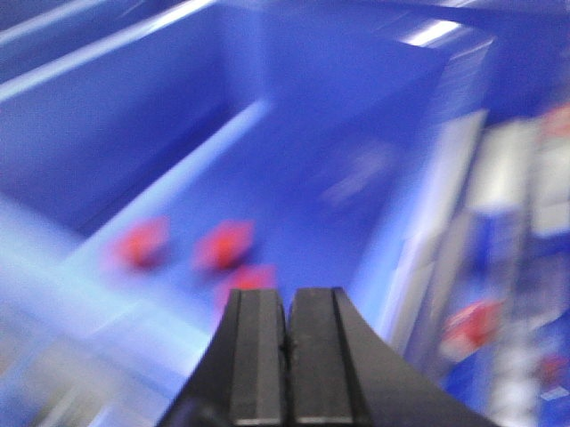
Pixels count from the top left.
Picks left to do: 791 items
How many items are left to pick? 791 items
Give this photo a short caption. Blurry view over blue bins
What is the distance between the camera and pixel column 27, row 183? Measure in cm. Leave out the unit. 41.1
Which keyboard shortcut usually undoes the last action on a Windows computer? Ctrl+Z
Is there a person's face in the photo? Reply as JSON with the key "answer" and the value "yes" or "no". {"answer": "no"}
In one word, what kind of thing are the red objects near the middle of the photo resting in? Bin
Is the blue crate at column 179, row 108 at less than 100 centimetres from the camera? Yes.
